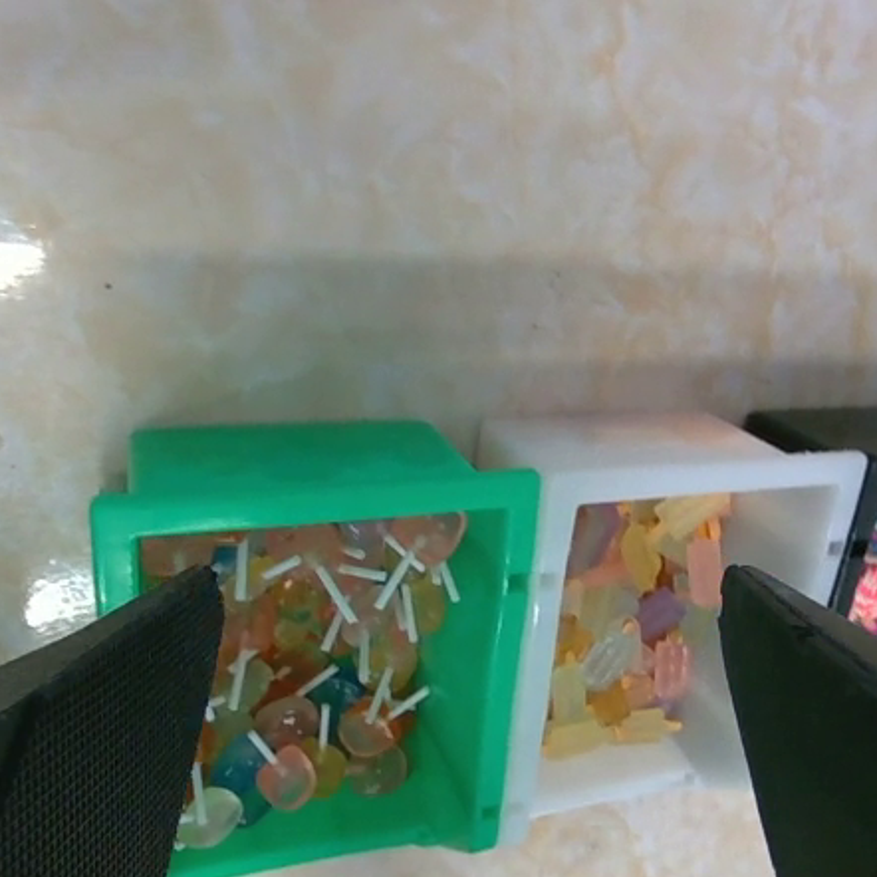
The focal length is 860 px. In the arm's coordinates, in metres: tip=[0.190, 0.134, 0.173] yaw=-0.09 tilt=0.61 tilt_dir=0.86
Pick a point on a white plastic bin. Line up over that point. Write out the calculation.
White plastic bin: at (606, 457)
Spot straight below the gripper: (290, 367)
Offset right in the image ≈ 0.084 m
Offset up in the image ≈ -0.022 m
Image right, in the arm's axes = (cos(yaw), sin(yaw)) = (cos(-0.09), sin(-0.09)) = (0.996, -0.090)
Image up, in the arm's axes = (-sin(yaw), cos(yaw)) = (0.090, 0.996)
Move = offset right × image right + offset up × image up = 0.084 × (0.996, -0.090) + (-0.022) × (0.090, 0.996) = (0.082, -0.029) m
Target = tip + move = (0.190, 0.134) + (0.082, -0.029) = (0.272, 0.105) m
Length of the move = √(0.082² + (-0.029)²) = 0.087 m
Already lined up (within 0.02 m)? 0.087 ≥ 0.02, so no
